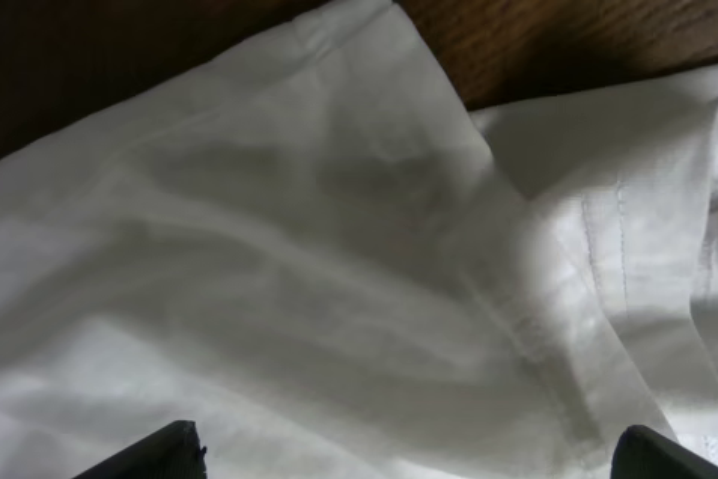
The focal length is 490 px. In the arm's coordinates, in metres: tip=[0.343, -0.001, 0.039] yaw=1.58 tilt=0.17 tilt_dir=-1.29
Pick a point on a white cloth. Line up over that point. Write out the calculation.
White cloth: at (371, 277)
Where the gripper would land: (437, 315)
Gap right in the picture ~ -0.019 m
Gap up in the picture ~ 0.010 m
Picture right, in the arm's axes = (cos(yaw), sin(yaw)) = (cos(1.58), sin(1.58)) = (-0.009, 1.000)
Picture up, in the arm's axes = (-sin(yaw), cos(yaw)) = (-1.000, -0.009)
Move = gap right * picture right + gap up * picture up = -0.019 * (-0.009, 1.000) + 0.010 * (-1.000, -0.009) = (-0.010, -0.019) m
Target = tip + move = (0.343, -0.001) + (-0.010, -0.019) = (0.333, -0.020) m
Length of the move = sqrt((-0.010)**2 + (-0.019)**2) = 0.021 m
Lined up to begin with (within 0.02 m)? 0.021 >= 0.02, so no
